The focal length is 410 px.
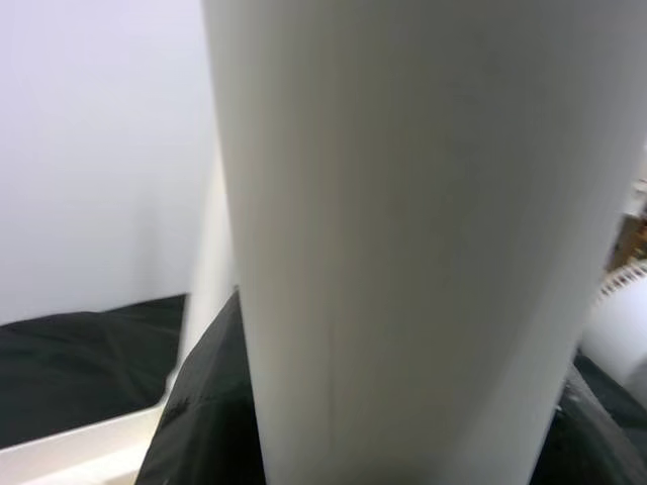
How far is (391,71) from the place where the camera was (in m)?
0.04

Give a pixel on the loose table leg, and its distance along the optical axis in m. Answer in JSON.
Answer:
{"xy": [426, 232], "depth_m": 0.048}

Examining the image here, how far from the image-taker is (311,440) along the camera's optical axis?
6.1 cm

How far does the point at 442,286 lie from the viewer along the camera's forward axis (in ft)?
0.16

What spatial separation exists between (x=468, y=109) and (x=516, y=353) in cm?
3.3

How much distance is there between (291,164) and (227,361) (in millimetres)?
36

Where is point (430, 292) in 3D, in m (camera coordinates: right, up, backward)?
(0.013, -0.006, -0.050)

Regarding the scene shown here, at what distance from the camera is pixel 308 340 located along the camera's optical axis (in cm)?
5.6

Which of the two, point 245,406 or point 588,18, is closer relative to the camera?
point 588,18

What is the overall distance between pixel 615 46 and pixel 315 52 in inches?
1.31

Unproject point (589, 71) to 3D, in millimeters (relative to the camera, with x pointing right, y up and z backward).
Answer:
(29, 19, -45)

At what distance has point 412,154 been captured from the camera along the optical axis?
0.147ft

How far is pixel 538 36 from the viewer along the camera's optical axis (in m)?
0.04

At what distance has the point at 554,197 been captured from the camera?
0.159 feet

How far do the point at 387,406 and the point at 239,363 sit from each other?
2.6 centimetres

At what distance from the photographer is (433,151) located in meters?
0.04

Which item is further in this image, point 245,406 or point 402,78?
point 245,406
